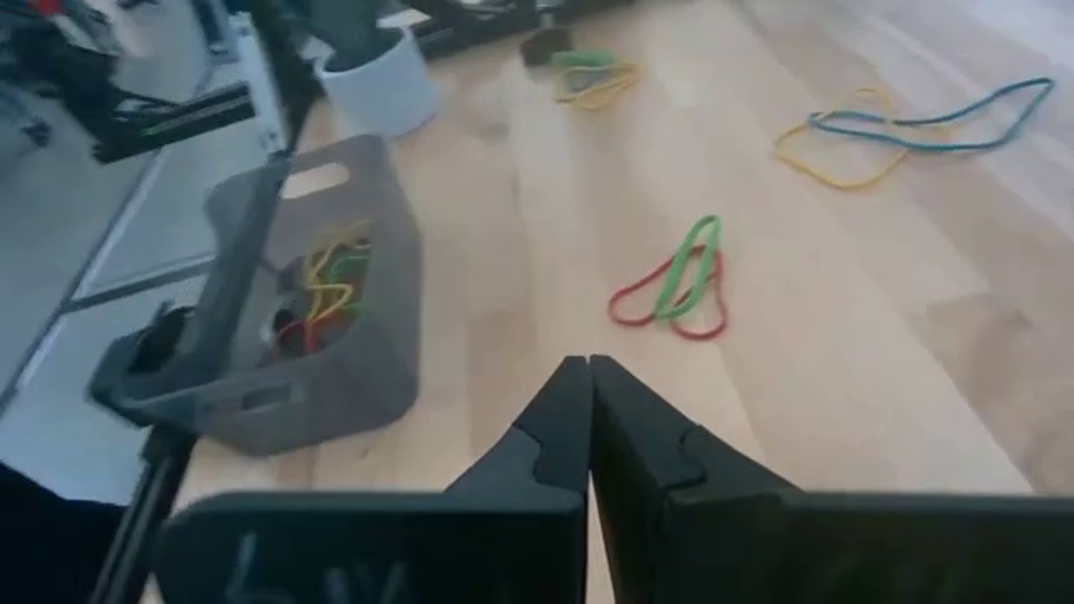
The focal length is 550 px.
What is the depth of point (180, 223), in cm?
243.5
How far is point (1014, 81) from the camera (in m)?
0.366
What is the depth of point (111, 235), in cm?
255.1
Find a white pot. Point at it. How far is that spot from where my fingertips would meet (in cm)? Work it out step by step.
Where the fingertips would meet: at (586, 392), depth ≈ 10.9 cm
White pot: at (381, 93), depth ≈ 50.2 cm
Forward = object depth - fingertip depth = 50.2 - 10.9 = 39.3 cm
Right of the fingertips ≈ -15.1 cm
Down from the fingertips ≈ -20.9 cm
Total distance = √(forward² + right² + down²) = √(39.3² + (-15.1)² + (-20.9)²) = 47.0 cm
